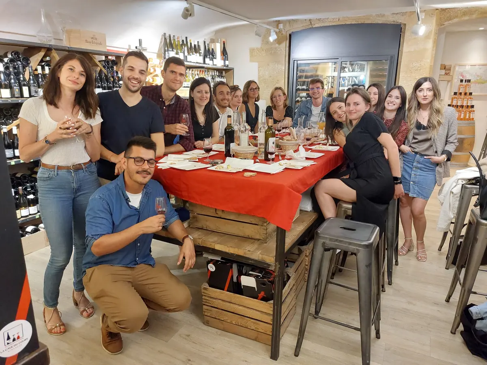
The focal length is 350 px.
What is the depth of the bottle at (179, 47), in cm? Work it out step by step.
Endpoints: (177, 36), (181, 59)
Physical size ~ 32.6 cm
Size in the image = sqrt((181 - 177)**2 + (59 - 36)**2) = 23 px
Distance = focal length * physical size / size in the image = 350 * 32.6 / 23 = 496.1 cm
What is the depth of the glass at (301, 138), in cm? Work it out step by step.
Endpoints: (301, 130), (302, 145)
Physical size ~ 12.2 cm
Size in the image = sqrt((302 - 301)**2 + (145 - 130)**2) = 15 px
Distance = focal length * physical size / size in the image = 350 * 12.2 / 15 = 284.7 cm
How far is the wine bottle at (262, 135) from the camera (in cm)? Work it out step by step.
Endpoints: (264, 113), (259, 158)
Physical size ~ 33.0 cm
Size in the image = sqrt((264 - 259)**2 + (158 - 113)**2) = 45 px
Distance = focal length * physical size / size in the image = 350 * 33.0 / 45 = 256.7 cm
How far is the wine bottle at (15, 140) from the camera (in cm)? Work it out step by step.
Endpoints: (14, 126), (16, 158)
Physical size ~ 29.4 cm
Size in the image = sqrt((16 - 14)**2 + (158 - 126)**2) = 32 px
Distance = focal length * physical size / size in the image = 350 * 29.4 / 32 = 321.6 cm
